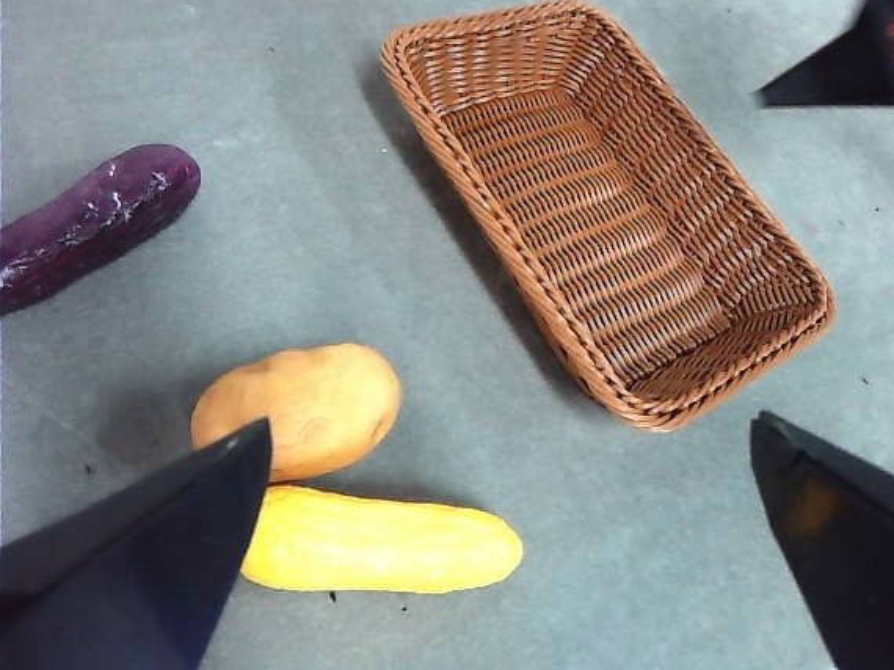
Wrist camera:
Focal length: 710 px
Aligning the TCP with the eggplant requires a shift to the left.
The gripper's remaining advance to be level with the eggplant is 22.6 centimetres.
